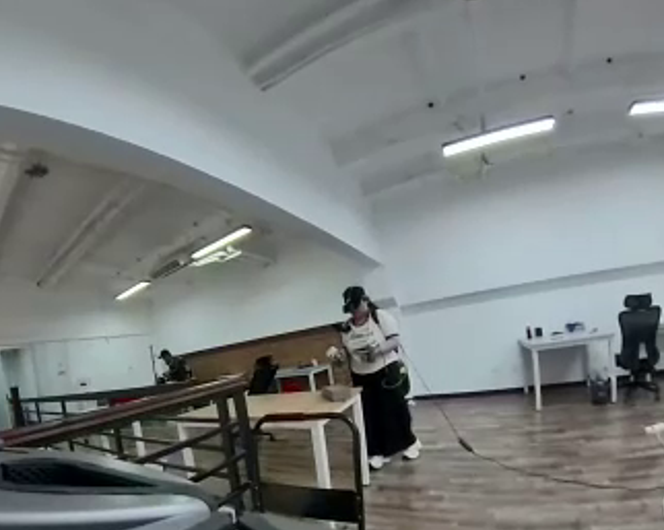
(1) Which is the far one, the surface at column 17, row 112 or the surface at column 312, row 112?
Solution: surface at column 312, row 112
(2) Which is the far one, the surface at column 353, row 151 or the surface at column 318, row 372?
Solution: surface at column 318, row 372
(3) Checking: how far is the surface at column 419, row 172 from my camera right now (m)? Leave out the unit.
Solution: 4.70
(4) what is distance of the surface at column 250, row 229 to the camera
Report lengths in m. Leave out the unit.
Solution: 4.44
